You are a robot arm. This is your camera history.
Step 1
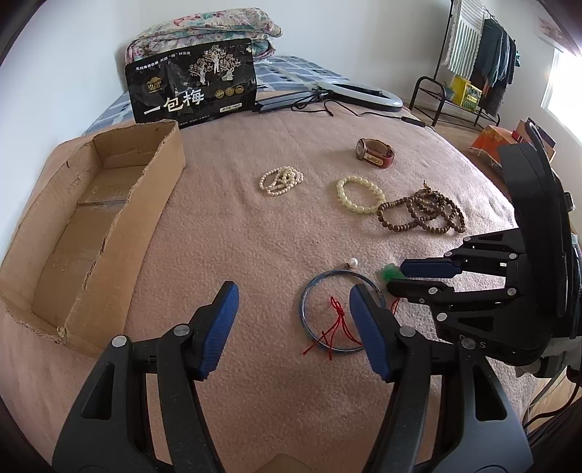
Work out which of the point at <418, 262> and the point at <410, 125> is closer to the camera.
The point at <418, 262>, I think.
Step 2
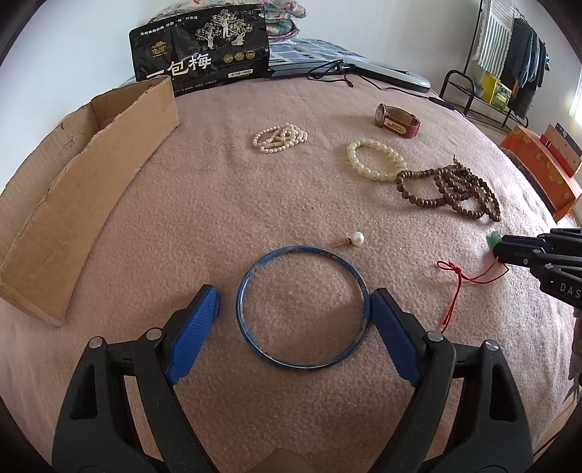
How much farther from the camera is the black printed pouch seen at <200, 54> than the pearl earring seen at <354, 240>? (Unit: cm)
Estimated 13.2 centimetres.
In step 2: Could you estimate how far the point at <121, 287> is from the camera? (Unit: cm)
Looks like 10.5 centimetres.
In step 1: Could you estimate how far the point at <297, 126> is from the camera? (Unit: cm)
Roughly 35.6 centimetres.
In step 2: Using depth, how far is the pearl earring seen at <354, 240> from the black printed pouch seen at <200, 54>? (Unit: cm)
It comes to 37.3 centimetres.
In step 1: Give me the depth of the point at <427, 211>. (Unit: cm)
About 23.8 centimetres from the camera.
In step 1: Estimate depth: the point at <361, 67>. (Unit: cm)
142.1 centimetres.
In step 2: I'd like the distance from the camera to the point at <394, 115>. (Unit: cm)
The depth is 24.8 centimetres.
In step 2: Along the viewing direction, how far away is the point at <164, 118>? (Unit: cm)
Its depth is about 18.5 centimetres.
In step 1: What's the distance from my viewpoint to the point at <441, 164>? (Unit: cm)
I'd say 32.8 centimetres.
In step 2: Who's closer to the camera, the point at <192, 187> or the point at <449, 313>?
The nearer one is the point at <449, 313>.
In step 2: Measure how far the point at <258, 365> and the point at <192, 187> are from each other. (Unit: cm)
roughly 13.1 centimetres
